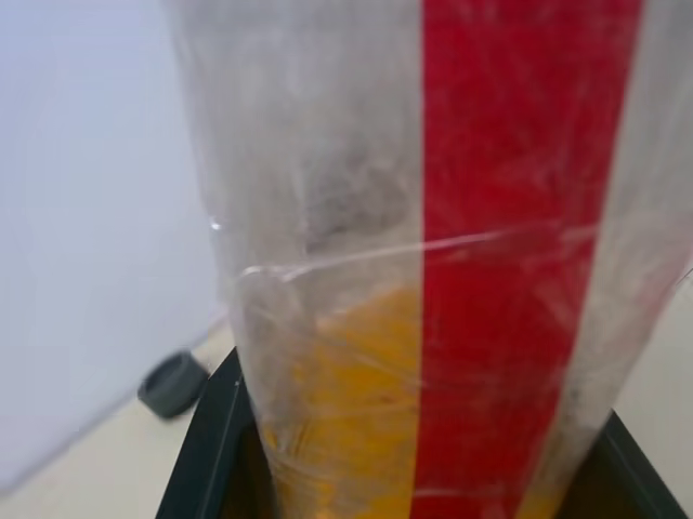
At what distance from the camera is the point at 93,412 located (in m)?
0.47

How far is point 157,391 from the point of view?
0.43 meters

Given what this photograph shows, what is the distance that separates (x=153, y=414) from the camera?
46.1cm

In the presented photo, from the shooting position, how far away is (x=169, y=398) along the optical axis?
422 mm

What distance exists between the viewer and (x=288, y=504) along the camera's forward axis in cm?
6.7

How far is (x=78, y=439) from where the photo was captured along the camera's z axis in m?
0.49

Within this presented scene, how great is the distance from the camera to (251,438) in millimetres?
63

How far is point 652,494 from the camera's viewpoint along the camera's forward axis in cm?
6.4

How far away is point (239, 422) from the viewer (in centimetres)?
6.2
